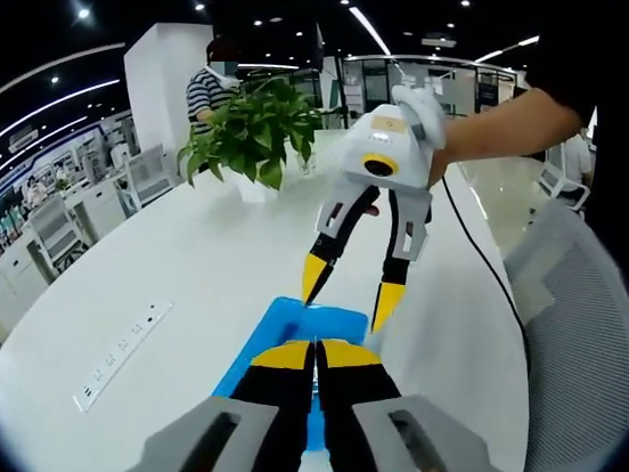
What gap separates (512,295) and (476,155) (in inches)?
9.88

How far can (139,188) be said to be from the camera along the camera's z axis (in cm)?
189.0

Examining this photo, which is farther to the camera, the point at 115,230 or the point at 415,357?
the point at 115,230

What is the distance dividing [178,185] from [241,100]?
208.4 cm

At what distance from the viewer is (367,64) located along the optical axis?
4.941m

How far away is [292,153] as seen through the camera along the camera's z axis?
1123 mm

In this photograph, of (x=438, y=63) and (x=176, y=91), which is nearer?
(x=176, y=91)

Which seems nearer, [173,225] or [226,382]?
[226,382]

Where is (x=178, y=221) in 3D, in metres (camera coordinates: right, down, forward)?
(-0.423, -0.043, 0.664)

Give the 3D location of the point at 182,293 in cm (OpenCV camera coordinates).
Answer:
(-24.9, 11.0, 39.9)

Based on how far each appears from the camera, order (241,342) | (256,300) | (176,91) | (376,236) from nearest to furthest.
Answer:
(241,342)
(256,300)
(376,236)
(176,91)

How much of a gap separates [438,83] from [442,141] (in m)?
6.409

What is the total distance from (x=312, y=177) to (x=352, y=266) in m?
0.485

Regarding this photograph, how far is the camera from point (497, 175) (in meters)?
2.893

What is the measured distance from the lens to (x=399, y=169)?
0.541ft

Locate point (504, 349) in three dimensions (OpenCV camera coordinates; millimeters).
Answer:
(260, 157, 226)

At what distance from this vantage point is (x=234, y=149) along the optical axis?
528 mm

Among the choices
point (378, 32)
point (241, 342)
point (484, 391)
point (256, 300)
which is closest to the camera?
point (484, 391)

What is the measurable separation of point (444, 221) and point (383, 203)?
0.169 m

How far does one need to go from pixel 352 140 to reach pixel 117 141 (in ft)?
18.805

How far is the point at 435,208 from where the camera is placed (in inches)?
21.94

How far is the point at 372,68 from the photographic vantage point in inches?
195.93

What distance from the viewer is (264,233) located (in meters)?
0.546
